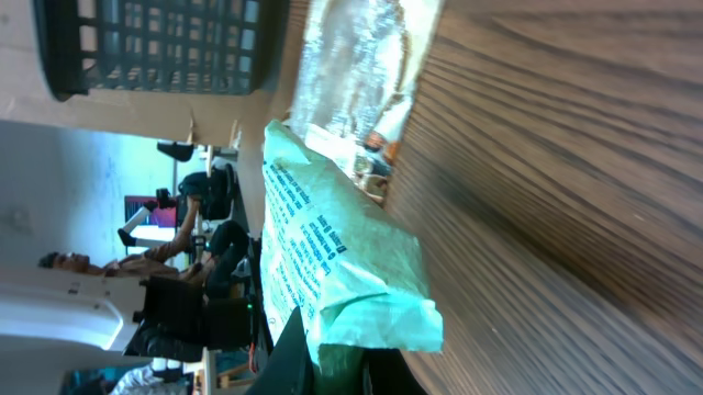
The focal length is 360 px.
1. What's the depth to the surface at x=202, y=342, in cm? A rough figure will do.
Estimated at 43 centimeters.
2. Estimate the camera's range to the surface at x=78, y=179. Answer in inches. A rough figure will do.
Close to 170 inches.
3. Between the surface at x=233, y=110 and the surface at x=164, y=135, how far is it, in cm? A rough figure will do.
Somewhere around 19 centimeters.
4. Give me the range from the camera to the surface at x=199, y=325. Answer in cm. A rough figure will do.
43 centimeters or so.
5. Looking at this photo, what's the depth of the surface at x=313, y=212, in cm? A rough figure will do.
The depth is 10 centimeters.
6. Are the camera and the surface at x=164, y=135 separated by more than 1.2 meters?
no
